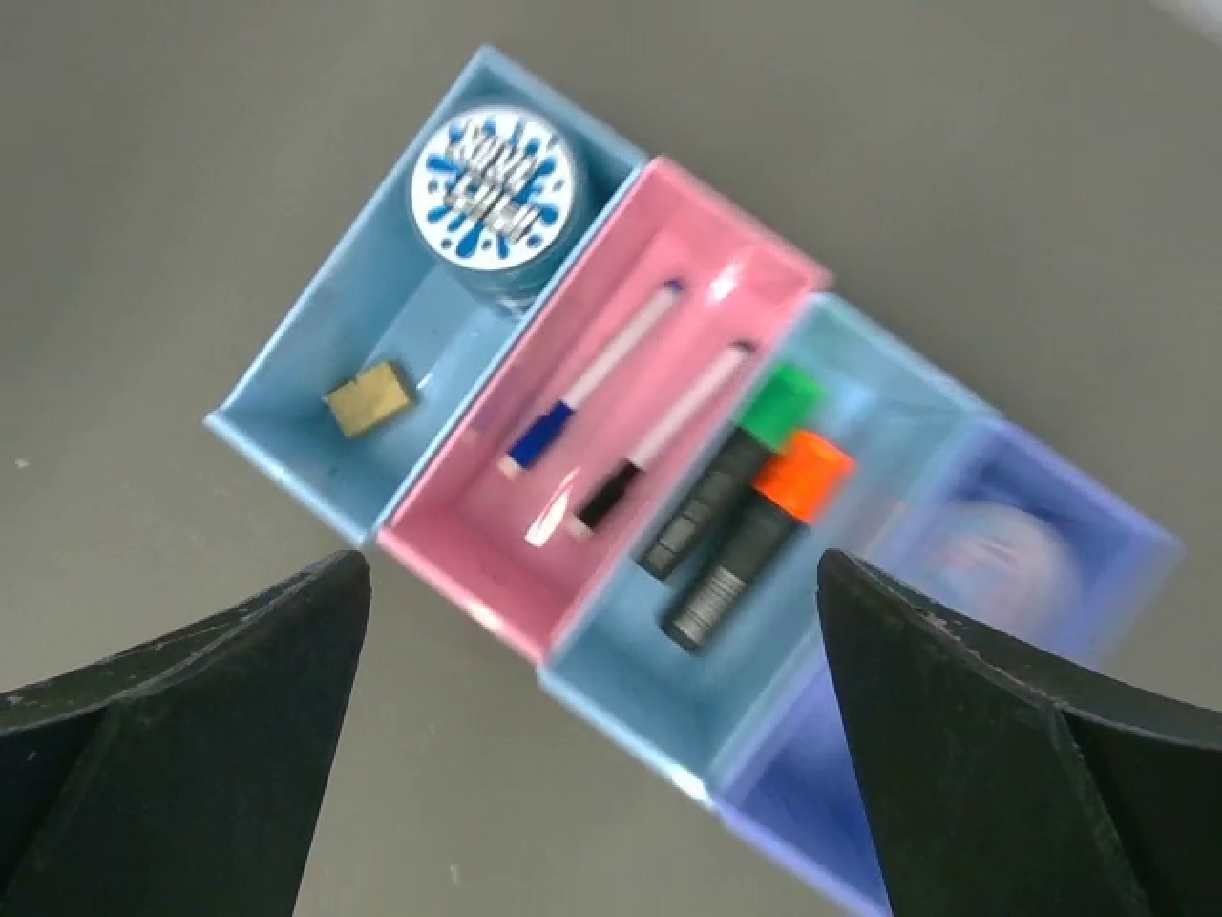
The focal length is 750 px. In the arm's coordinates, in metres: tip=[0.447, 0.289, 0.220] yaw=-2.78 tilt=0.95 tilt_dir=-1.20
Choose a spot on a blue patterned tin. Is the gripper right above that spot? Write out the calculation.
Blue patterned tin: at (493, 186)
Spot straight below the gripper: (606, 540)
Gap right in the picture ≈ -0.039 m
Gap up in the picture ≈ 0.126 m
Picture right, in the arm's axes = (cos(yaw), sin(yaw)) = (cos(-2.78), sin(-2.78)) = (-0.935, -0.354)
Picture up, in the arm's axes = (-sin(yaw), cos(yaw)) = (0.354, -0.935)
Move = gap right × picture right + gap up × picture up = -0.039 × (-0.935, -0.354) + 0.126 × (0.354, -0.935) = (0.081, -0.104) m
Goal = tip + move = (0.447, 0.289) + (0.081, -0.104) = (0.528, 0.185) m
Distance to move = √(0.081² + (-0.104)²) = 0.132 m
Lined up (within 0.02 m)? 0.132 ≥ 0.02, so no
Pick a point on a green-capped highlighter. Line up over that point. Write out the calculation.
Green-capped highlighter: at (736, 469)
Spot straight below the gripper: (606, 540)
Gap right in the picture ≈ 0.055 m
Gap up in the picture ≈ 0.030 m
Picture right, in the arm's axes = (cos(yaw), sin(yaw)) = (cos(-2.78), sin(-2.78)) = (-0.935, -0.354)
Picture up, in the arm's axes = (-sin(yaw), cos(yaw)) = (0.354, -0.935)
Move = gap right × picture right + gap up × picture up = 0.055 × (-0.935, -0.354) + 0.030 × (0.354, -0.935) = (-0.041, -0.048) m
Goal = tip + move = (0.447, 0.289) + (-0.041, -0.048) = (0.406, 0.241) m
Distance to move = √((-0.041)² + (-0.048)²) = 0.063 m
Already lined up (within 0.02 m)? 0.063 ≥ 0.02, so no
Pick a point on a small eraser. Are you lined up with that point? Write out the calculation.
Small eraser: at (367, 400)
Spot straight below the gripper: (606, 540)
Gap right in the picture ≈ -0.104 m
Gap up in the picture ≈ 0.061 m
Picture right, in the arm's axes = (cos(yaw), sin(yaw)) = (cos(-2.78), sin(-2.78)) = (-0.935, -0.354)
Picture up, in the arm's axes = (-sin(yaw), cos(yaw)) = (0.354, -0.935)
Move = gap right × picture right + gap up × picture up = -0.104 × (-0.935, -0.354) + 0.061 × (0.354, -0.935) = (0.119, -0.020) m
Goal = tip + move = (0.447, 0.289) + (0.119, -0.020) = (0.566, 0.269) m
Distance to move = √(0.119² + (-0.020)²) = 0.121 m
Lined up (within 0.02 m)? 0.121 ≥ 0.02, so no
